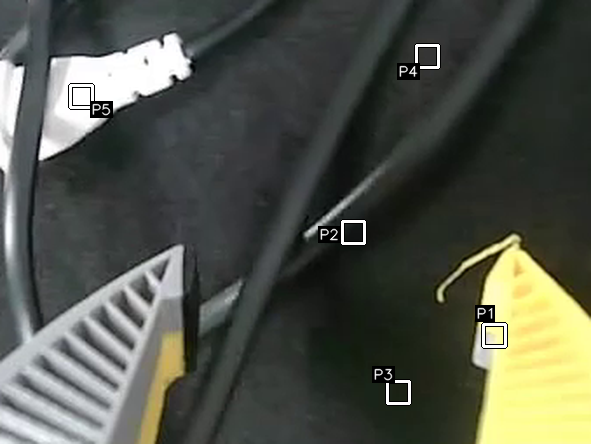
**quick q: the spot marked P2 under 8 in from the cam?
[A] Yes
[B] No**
A

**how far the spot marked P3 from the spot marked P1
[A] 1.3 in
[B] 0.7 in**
A

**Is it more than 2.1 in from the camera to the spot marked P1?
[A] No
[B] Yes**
B

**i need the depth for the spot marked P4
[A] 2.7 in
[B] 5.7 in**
B

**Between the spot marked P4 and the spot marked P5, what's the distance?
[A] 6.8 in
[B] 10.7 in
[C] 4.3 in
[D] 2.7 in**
D

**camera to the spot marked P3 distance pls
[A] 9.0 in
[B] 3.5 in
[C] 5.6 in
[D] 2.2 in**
C

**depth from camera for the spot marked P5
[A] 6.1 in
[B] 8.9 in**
A

